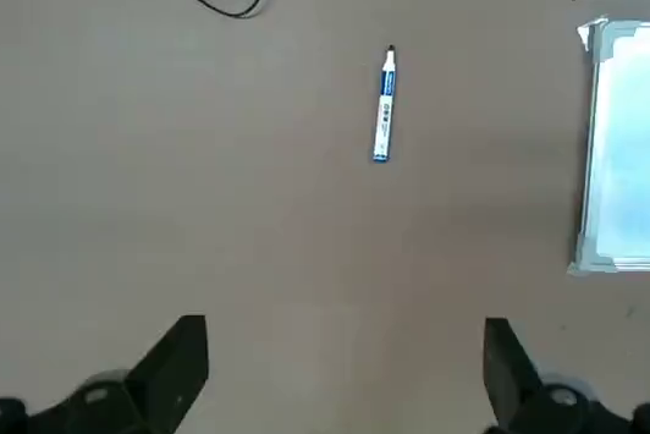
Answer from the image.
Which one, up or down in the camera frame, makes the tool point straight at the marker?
up

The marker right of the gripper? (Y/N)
Y

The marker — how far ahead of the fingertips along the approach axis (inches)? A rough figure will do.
16 inches

